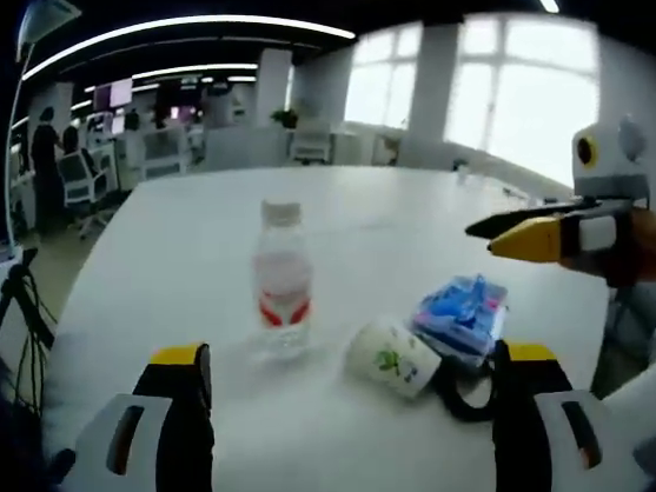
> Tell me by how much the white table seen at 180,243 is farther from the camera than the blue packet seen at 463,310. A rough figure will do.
17 cm
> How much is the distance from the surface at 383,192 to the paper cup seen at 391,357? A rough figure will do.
72 cm
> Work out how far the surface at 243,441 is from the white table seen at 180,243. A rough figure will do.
40 cm
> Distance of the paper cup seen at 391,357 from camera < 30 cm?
Yes
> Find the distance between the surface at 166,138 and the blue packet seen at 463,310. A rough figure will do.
251 cm
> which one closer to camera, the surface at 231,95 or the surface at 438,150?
The surface at 231,95
